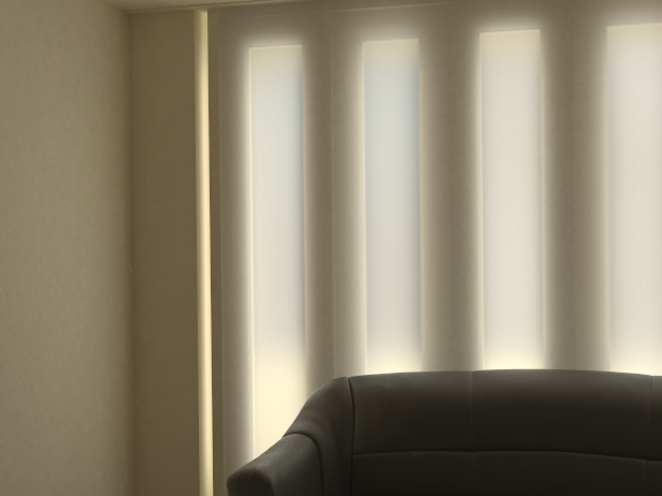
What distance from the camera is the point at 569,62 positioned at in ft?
13.4

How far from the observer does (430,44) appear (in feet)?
14.0

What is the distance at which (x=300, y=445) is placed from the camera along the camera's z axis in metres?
3.86

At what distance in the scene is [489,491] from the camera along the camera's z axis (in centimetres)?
377

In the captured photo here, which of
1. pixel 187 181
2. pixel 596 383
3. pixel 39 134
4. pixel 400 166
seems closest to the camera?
pixel 596 383

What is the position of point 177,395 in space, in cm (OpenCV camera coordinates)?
(-74, 72, 470)

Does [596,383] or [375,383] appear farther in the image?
[375,383]

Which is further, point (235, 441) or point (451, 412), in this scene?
point (235, 441)

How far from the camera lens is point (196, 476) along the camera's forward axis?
4670mm

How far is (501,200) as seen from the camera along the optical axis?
13.7 feet

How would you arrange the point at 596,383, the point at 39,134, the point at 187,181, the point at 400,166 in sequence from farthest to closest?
1. the point at 187,181
2. the point at 400,166
3. the point at 39,134
4. the point at 596,383

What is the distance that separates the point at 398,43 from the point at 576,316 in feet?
4.80

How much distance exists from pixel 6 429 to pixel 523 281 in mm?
2223

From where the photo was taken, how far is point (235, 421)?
4584 millimetres

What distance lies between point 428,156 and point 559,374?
113 centimetres

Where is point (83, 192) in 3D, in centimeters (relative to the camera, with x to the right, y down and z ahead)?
(-111, -25, 435)

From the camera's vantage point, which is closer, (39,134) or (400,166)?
(39,134)

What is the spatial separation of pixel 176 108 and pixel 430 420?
1.97 m

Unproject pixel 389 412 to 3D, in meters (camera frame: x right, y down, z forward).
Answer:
(0.24, 0.68, 3.95)

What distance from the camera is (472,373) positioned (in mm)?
4007

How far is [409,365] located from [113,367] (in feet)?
4.64

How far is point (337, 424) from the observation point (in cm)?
403

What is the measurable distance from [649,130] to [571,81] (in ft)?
1.30
